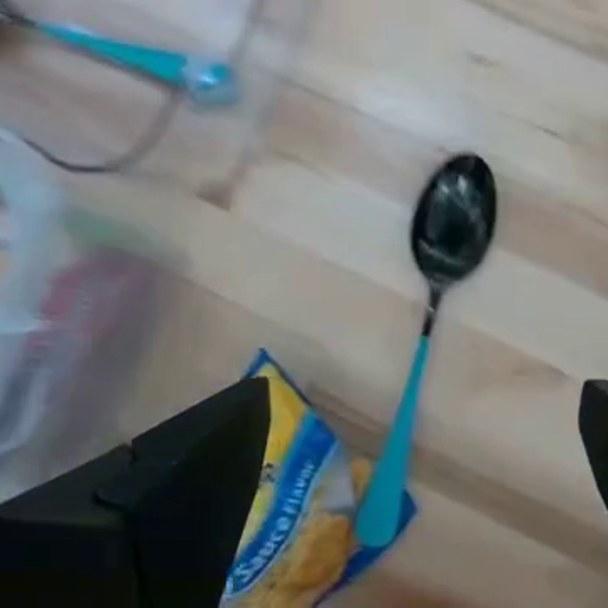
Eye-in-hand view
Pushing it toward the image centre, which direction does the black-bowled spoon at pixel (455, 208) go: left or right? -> left
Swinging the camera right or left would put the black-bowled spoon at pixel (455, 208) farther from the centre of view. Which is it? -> left
